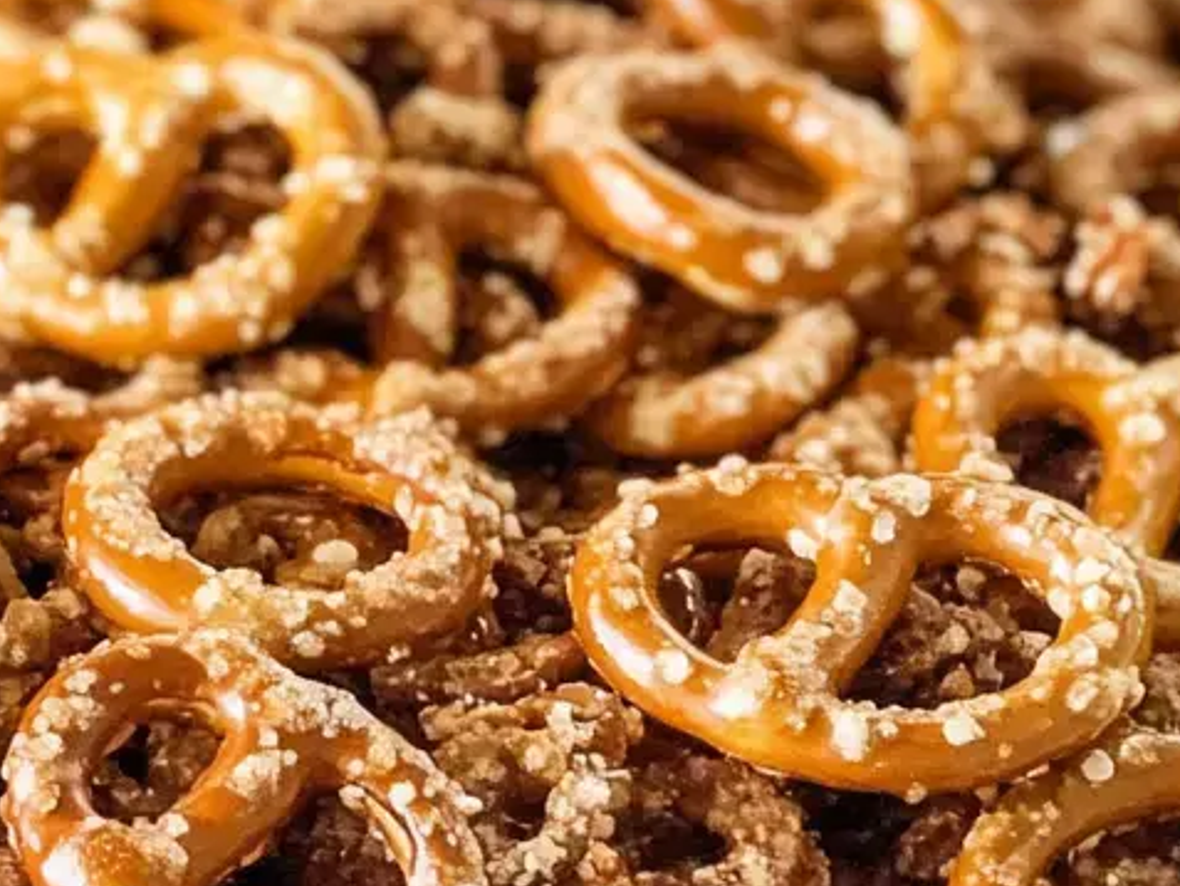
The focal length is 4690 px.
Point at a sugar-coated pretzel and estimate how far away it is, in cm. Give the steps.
Position in the image: (852, 624)
Endpoints: (570, 595), (1146, 649)
Apparent size = sqrt((1146 - 570)^2 + (649 - 595)^2) = 579 px
Physical size: about 4.7 cm
Depth = focal length * physical size / apparent size = 4690 * 4.7 / 579 = 38.1 cm
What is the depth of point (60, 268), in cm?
41.6
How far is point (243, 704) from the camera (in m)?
0.374
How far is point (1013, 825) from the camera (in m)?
0.376
